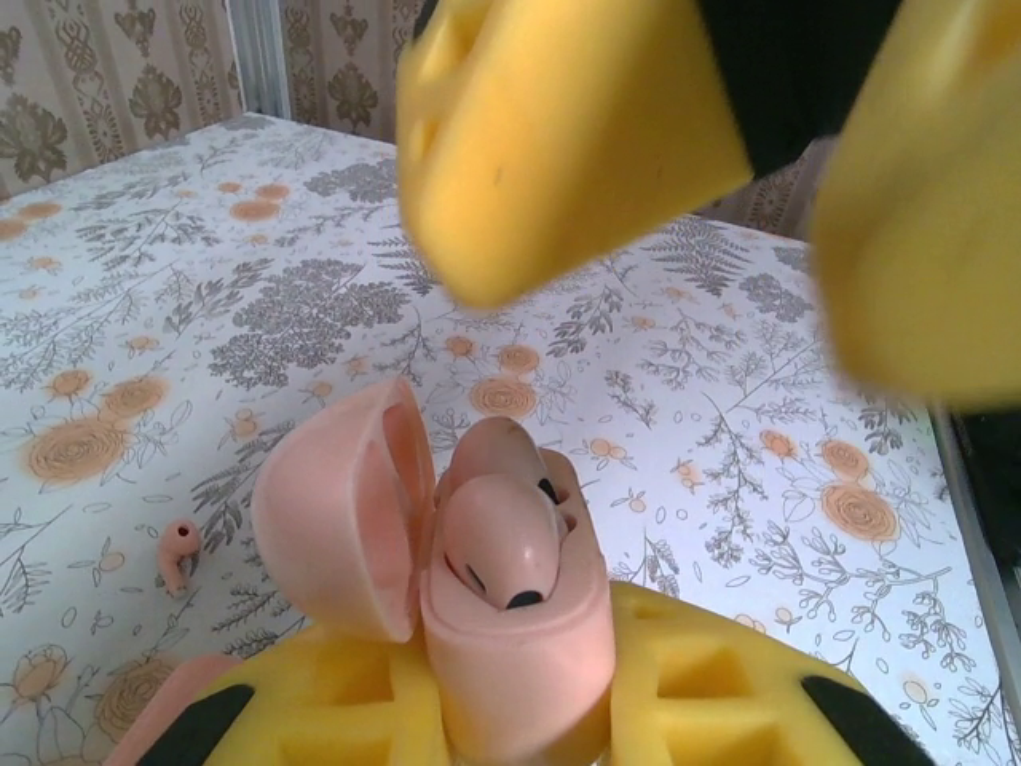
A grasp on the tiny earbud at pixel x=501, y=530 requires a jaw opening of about 1.2 cm.
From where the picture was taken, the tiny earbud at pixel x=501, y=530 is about 6.2 cm away.
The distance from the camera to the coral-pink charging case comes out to 5.6 cm.
